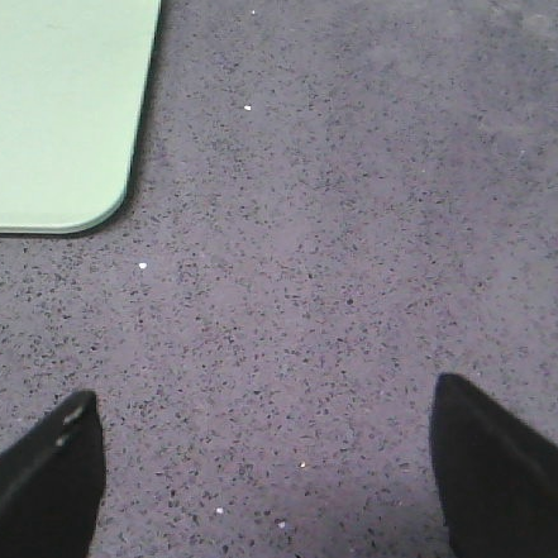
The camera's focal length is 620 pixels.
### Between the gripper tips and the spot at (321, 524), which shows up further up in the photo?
the gripper tips

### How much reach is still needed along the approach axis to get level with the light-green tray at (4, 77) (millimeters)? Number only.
358

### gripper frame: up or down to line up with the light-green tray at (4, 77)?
up

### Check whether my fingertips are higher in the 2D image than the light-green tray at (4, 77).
no

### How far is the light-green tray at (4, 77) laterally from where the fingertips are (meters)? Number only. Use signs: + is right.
-0.186

